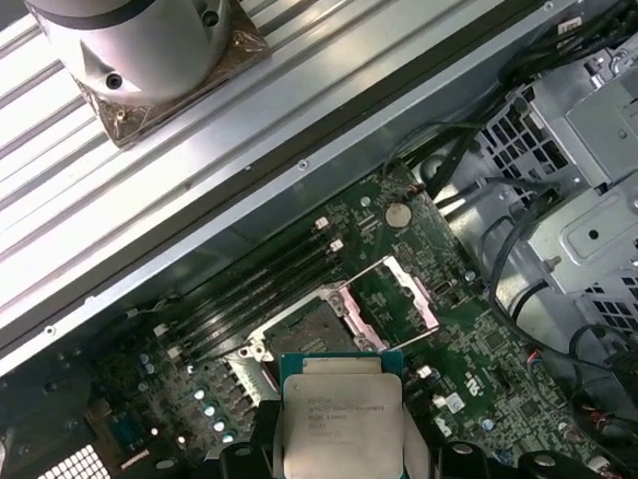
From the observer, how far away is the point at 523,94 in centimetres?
27.9

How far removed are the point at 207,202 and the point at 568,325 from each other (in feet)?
1.006

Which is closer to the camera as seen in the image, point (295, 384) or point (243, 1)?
point (295, 384)

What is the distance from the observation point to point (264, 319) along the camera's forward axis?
0.339 m

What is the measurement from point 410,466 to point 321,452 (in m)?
0.031

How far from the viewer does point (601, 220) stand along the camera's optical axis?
262 mm

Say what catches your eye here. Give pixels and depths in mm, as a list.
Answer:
- cpu cover [391, 302]: 339 mm

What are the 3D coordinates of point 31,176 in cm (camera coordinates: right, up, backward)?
(-25.5, 5.6, -38.1)

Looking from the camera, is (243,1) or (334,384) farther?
(243,1)

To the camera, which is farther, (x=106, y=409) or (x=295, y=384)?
(x=106, y=409)

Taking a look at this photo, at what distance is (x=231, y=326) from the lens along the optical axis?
0.338 metres

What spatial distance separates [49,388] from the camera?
25.3cm

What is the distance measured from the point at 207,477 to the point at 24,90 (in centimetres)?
41.5

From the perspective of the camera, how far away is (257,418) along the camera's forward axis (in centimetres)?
13.9

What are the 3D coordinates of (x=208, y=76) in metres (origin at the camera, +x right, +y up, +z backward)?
(-0.095, 0.140, -0.373)

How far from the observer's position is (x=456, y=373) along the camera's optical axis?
33.3 cm

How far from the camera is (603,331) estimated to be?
1.143 ft

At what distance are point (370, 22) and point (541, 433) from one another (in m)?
0.368
